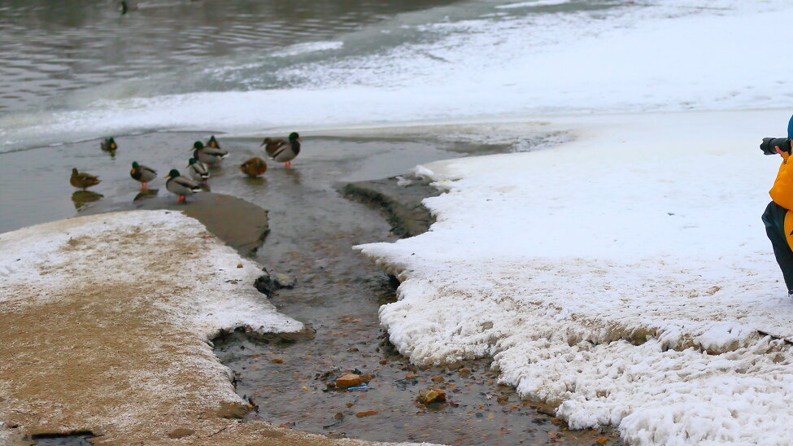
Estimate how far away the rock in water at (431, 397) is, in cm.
619.9
